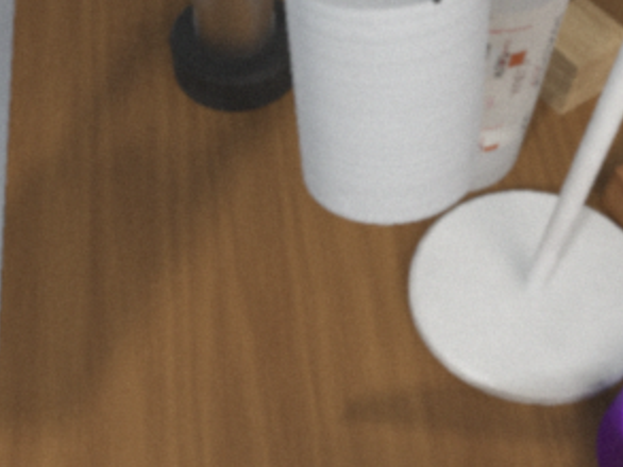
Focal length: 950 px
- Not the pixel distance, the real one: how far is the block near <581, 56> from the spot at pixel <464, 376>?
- about 23.3 cm
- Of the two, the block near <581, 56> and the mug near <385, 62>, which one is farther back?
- the block
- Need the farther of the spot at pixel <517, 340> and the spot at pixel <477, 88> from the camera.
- the spot at pixel <517, 340>
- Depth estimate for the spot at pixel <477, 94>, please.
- about 39.8 cm
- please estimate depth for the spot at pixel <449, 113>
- about 38.7 cm
